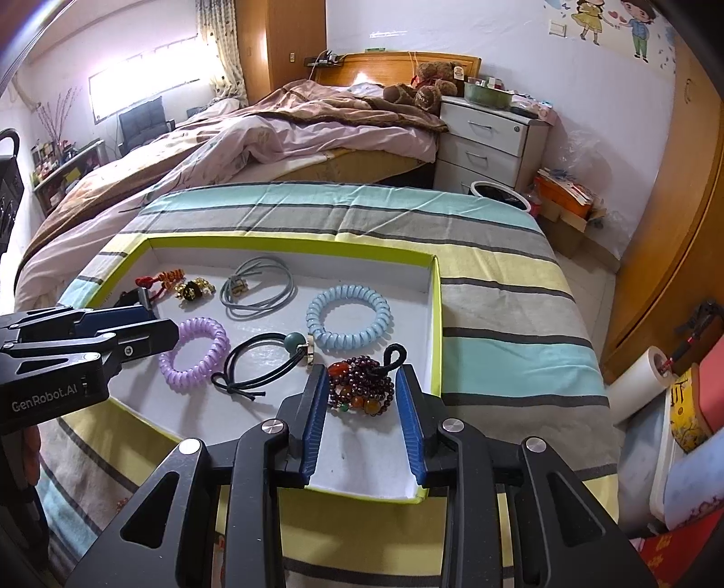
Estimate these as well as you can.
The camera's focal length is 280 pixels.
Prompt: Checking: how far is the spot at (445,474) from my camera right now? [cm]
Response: 6.5 cm

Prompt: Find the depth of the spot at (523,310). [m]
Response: 0.188 m

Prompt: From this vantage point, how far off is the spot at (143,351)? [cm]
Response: 11.3 cm

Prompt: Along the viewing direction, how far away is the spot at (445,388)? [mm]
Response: 149 mm

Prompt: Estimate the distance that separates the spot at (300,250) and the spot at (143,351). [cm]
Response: 13.0 cm

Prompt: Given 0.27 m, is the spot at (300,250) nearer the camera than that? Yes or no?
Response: Yes

